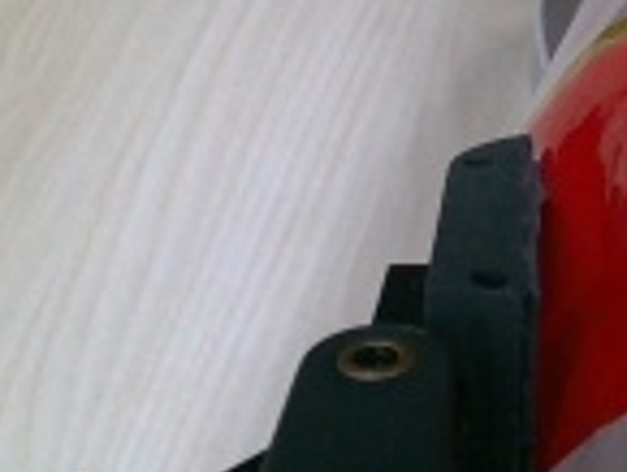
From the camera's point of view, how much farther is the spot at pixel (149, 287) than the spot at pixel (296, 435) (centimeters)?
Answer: 31 centimetres.
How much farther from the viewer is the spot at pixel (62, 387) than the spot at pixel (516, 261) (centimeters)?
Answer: 29 centimetres.
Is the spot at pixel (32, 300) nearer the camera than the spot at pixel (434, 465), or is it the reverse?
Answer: The spot at pixel (434, 465).
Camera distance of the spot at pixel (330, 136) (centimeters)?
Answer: 39 centimetres.
